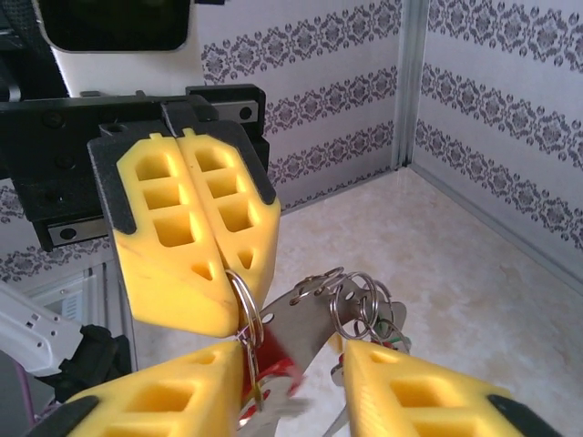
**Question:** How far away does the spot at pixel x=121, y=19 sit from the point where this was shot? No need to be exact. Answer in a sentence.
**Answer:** The camera is 5 inches from the spot at pixel x=121, y=19.

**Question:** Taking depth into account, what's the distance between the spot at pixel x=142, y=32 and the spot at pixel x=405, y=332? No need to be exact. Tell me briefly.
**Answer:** About 22 inches apart.

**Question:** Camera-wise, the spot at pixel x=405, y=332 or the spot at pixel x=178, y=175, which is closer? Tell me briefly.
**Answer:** Closer: the spot at pixel x=178, y=175

